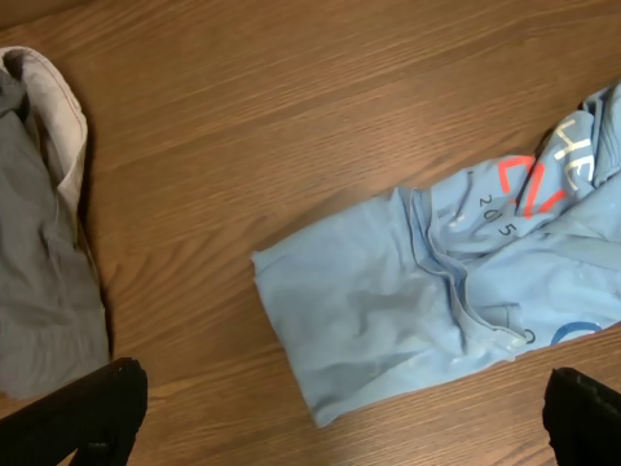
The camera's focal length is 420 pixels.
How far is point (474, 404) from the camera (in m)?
0.396
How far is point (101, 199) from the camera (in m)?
0.402
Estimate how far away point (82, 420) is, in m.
0.074
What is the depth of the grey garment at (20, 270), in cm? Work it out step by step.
True size ≈ 24.6 cm
Opposite edges: (20, 87), (20, 396)
Size in pixels = 396 - 87 = 309 px
Depth = focal length * true size / size in pixels = 420 * 24.6 / 309 = 33.4 cm
